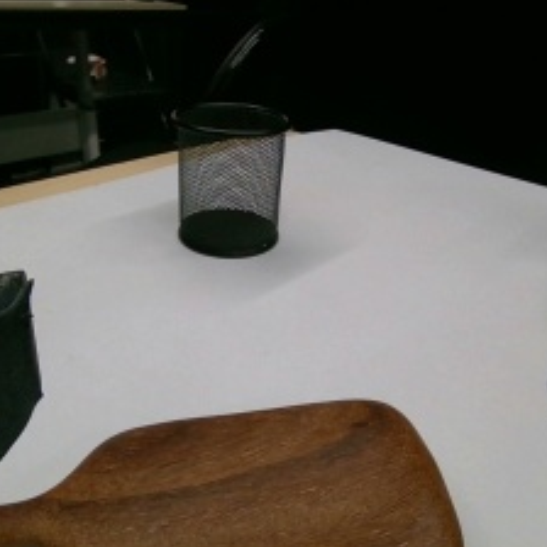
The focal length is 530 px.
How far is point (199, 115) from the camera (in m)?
0.414
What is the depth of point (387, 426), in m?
0.197
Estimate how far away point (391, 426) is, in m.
0.197
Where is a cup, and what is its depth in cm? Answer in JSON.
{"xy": [230, 133], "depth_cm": 35.7}
